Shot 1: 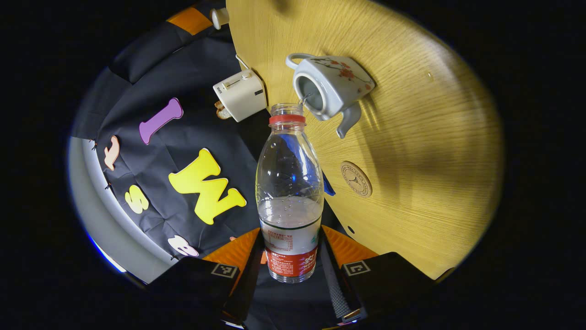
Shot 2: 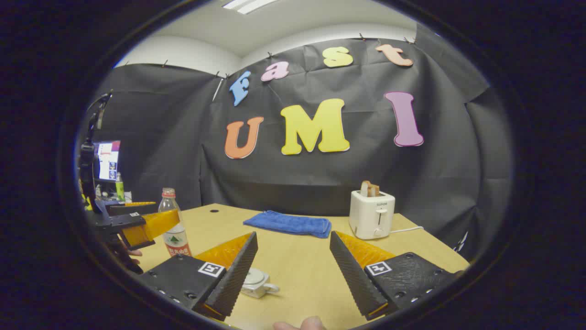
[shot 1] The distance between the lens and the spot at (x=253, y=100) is 417 millimetres.
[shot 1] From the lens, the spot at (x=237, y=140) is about 569 millimetres away.
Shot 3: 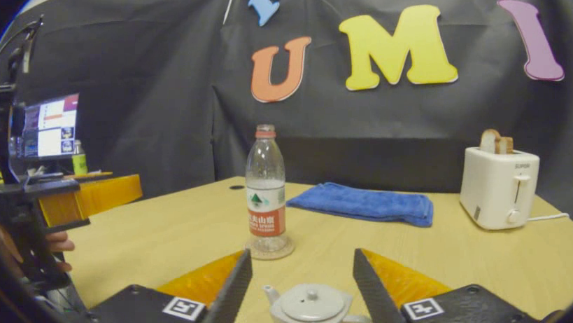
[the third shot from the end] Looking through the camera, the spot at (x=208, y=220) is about 591 millimetres away.
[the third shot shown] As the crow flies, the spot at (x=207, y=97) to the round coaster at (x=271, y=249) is 1043 millimetres.
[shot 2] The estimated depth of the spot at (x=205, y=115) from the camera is 1080 millimetres.
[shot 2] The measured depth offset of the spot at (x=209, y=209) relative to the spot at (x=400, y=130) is 260 millimetres.
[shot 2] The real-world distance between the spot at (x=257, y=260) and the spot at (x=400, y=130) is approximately 738 millimetres.
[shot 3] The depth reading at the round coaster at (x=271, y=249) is 346 millimetres.
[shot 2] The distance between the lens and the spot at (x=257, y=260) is 311 millimetres.
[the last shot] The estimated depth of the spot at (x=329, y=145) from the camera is 739 millimetres.
